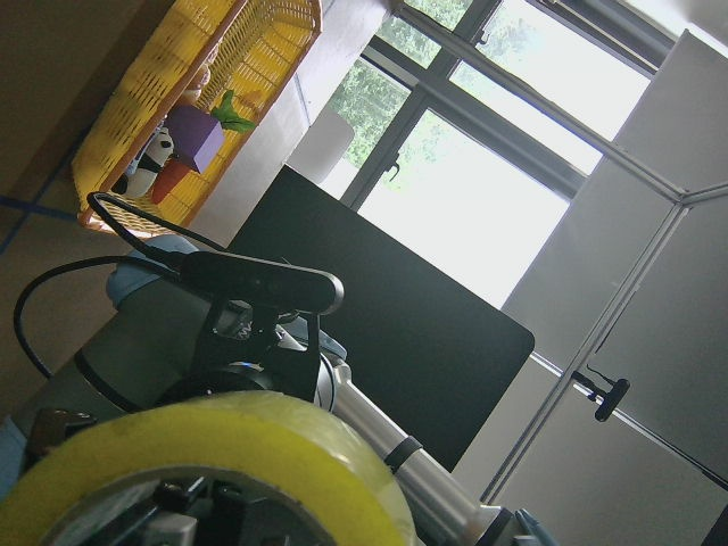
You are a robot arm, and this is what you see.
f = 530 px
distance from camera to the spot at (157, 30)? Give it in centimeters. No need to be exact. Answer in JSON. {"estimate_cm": 55}
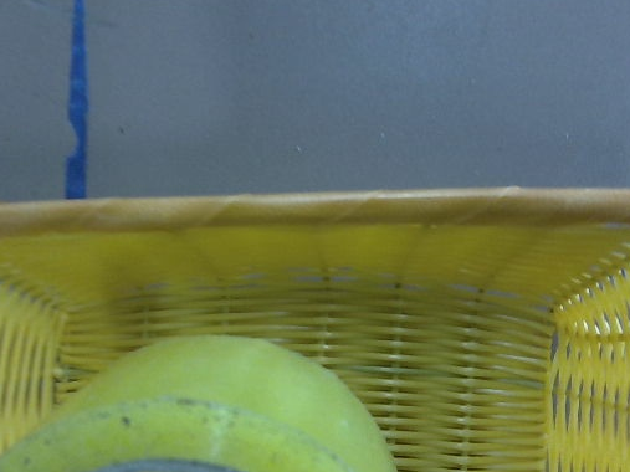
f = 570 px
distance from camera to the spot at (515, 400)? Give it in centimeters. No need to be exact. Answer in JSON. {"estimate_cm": 24}
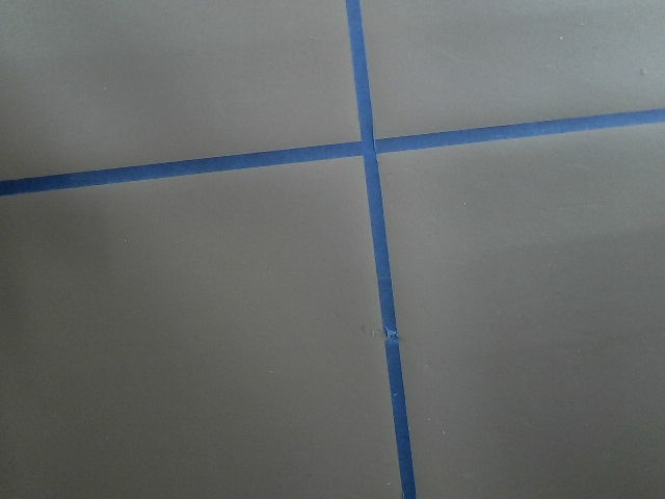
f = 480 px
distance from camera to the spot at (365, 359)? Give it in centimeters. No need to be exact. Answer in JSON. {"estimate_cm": 34}
